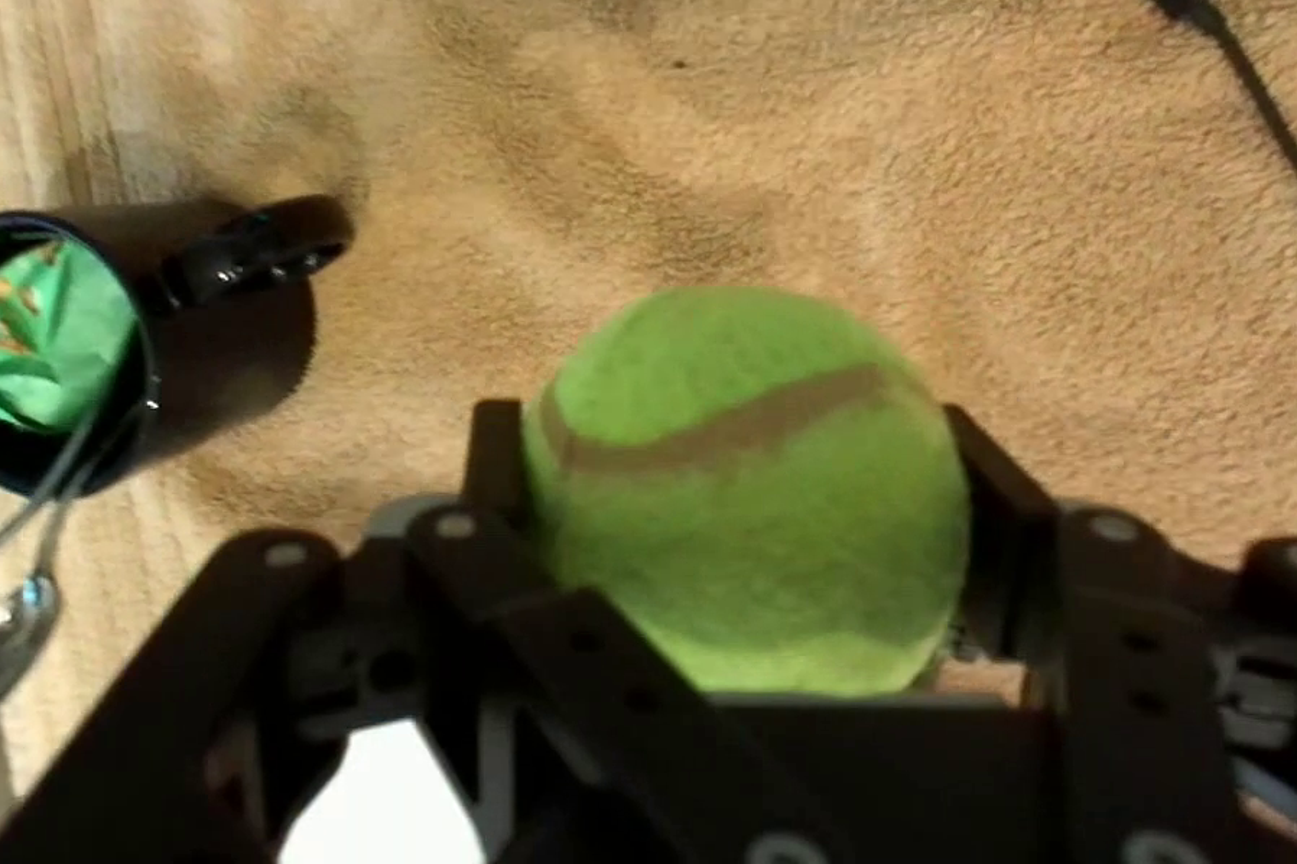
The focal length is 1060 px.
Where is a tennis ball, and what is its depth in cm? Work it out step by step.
Position in the image: (748, 493)
Edge pixels: (530, 491), (966, 491)
Apparent size = 966 − 530 = 436 px
Physical size ≈ 5.7 cm
Depth = focal length × physical size ÷ apparent size = 1060 × 5.7 ÷ 436 = 13.9 cm
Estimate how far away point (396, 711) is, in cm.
11.9
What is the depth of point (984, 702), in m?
0.096
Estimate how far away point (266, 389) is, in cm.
35.1
